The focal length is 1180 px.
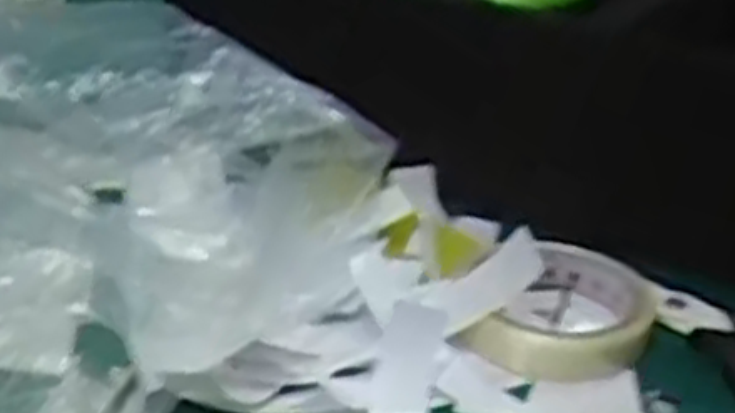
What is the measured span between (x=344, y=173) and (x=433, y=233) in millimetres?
57

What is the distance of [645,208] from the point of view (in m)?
0.872

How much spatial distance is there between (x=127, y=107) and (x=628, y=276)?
0.270 meters

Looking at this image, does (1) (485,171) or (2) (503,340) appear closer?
(2) (503,340)

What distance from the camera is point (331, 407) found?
49.2 cm

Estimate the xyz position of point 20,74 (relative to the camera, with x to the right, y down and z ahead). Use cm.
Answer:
(-15.7, -6.0, 52.9)

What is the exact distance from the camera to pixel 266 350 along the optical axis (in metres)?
0.531

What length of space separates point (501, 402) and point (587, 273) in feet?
0.379

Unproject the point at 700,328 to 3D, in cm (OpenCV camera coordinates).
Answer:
(16.9, 6.2, 60.8)

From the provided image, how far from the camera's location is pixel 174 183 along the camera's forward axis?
59.4 centimetres

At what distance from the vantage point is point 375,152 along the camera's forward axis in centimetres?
61.8

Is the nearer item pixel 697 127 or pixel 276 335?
pixel 276 335

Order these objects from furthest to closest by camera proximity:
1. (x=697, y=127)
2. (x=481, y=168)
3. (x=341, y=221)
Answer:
(x=481, y=168), (x=697, y=127), (x=341, y=221)

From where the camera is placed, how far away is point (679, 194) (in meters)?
0.840

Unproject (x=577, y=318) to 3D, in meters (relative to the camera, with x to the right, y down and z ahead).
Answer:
(0.103, 0.055, 0.587)

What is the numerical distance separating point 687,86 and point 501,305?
184mm

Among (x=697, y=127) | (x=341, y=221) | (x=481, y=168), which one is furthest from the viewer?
(x=481, y=168)

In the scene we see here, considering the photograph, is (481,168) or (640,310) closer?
(640,310)

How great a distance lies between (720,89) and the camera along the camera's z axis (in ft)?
2.269

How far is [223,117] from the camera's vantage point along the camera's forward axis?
0.576 m

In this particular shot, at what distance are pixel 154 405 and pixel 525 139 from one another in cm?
37.4

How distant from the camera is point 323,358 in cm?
54.2

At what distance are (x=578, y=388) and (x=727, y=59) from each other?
22.3cm
